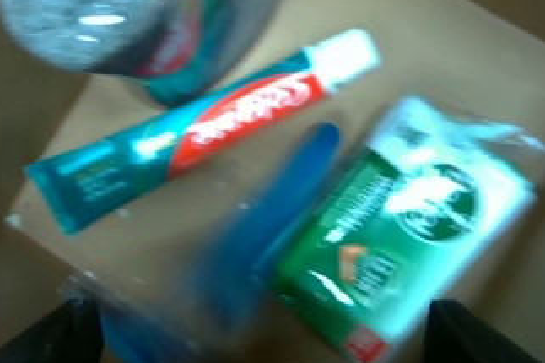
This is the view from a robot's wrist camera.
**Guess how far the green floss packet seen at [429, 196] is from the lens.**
18.4 cm

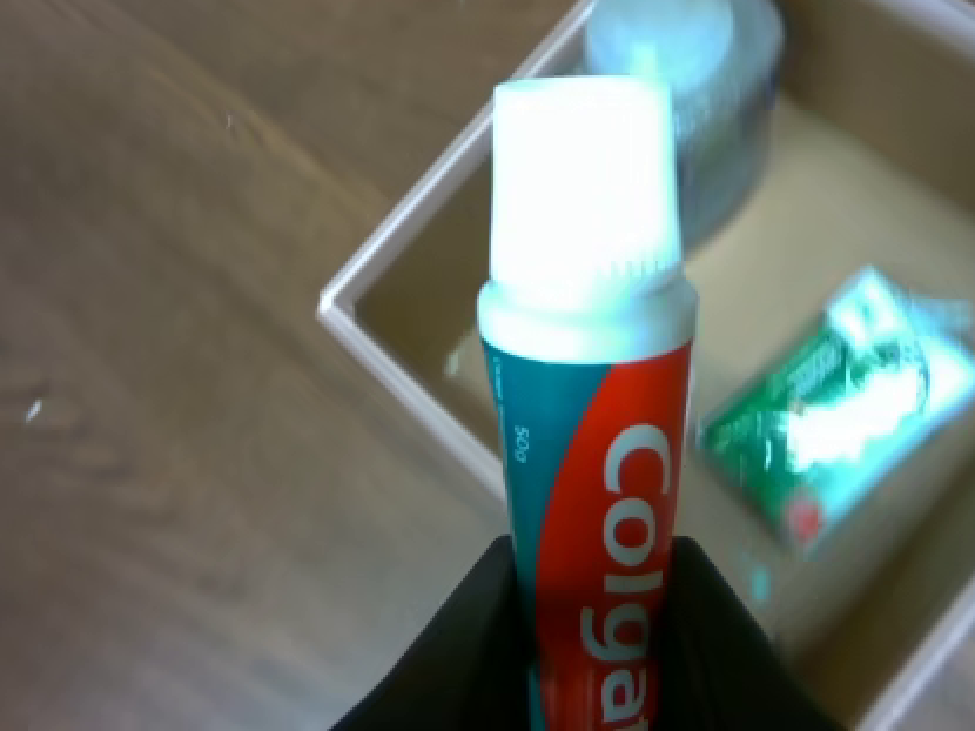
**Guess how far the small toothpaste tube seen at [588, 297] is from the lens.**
6.6 cm

